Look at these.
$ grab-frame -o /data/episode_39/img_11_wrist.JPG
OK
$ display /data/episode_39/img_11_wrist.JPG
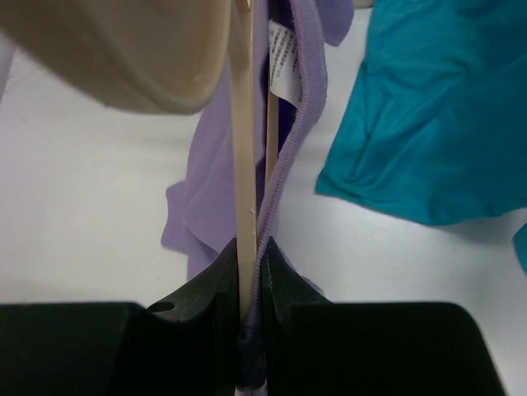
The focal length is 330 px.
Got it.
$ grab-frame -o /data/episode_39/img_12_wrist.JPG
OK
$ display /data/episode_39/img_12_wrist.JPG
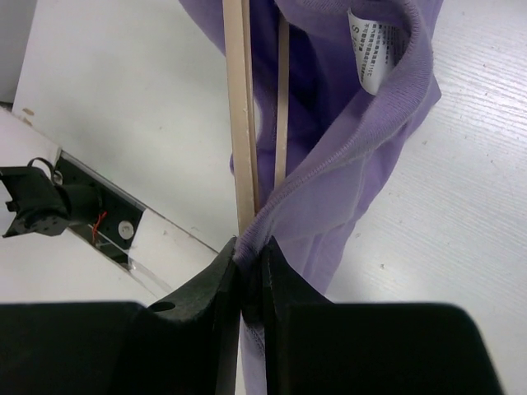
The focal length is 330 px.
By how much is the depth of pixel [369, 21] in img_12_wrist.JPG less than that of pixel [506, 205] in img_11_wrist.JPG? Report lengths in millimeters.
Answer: 236
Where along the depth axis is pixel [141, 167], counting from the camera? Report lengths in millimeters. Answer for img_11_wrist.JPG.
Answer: 601
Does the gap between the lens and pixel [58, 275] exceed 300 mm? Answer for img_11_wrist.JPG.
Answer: yes
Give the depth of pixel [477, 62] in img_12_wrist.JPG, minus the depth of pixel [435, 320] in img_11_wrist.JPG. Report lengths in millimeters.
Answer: 291
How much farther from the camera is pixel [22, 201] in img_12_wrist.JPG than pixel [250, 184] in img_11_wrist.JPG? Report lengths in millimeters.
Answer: 272
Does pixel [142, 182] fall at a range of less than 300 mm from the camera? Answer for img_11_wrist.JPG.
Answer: no
